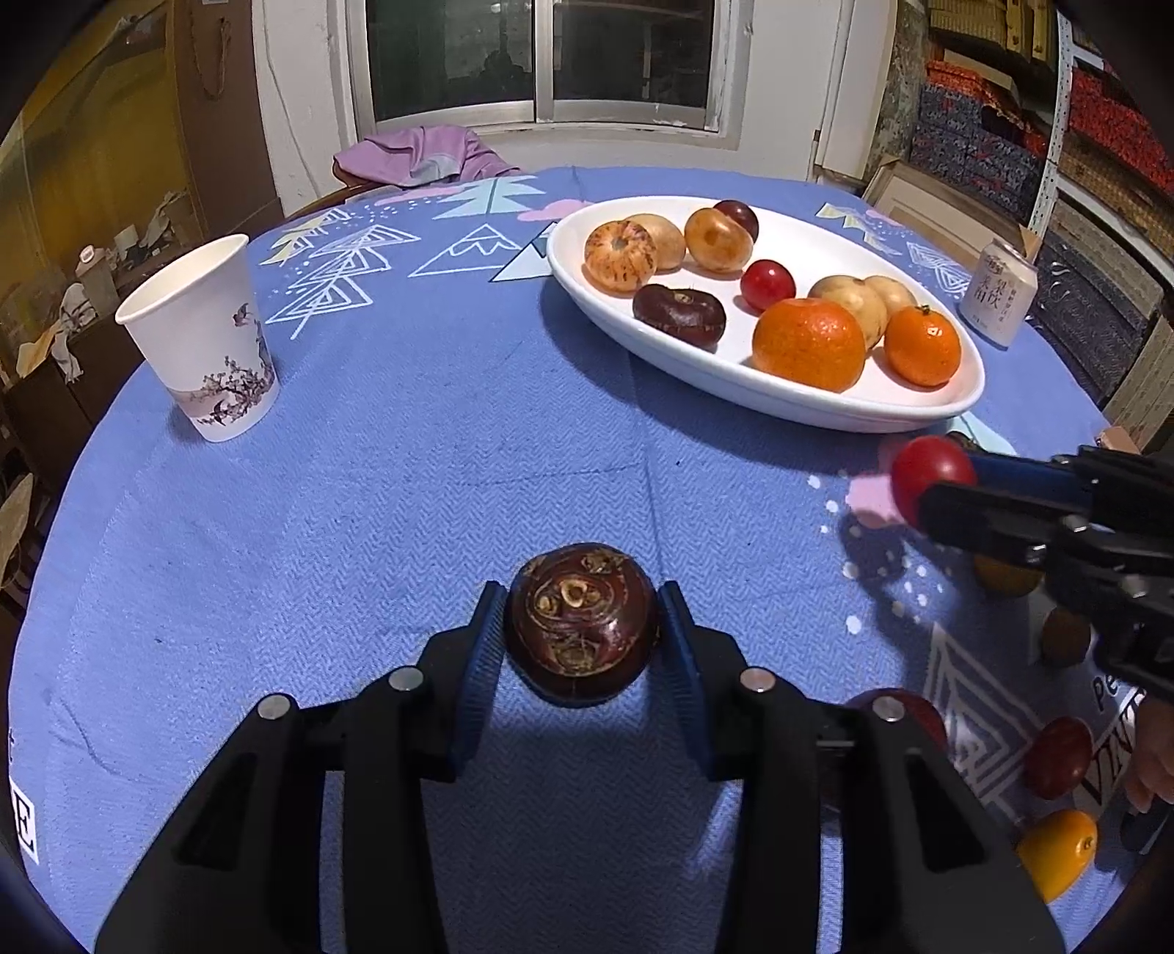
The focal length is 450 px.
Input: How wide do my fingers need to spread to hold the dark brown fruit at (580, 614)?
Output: 0.037m.
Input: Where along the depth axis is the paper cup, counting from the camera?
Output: 0.145m.
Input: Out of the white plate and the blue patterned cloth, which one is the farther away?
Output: The blue patterned cloth.
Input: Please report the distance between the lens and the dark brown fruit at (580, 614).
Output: 0.103m.
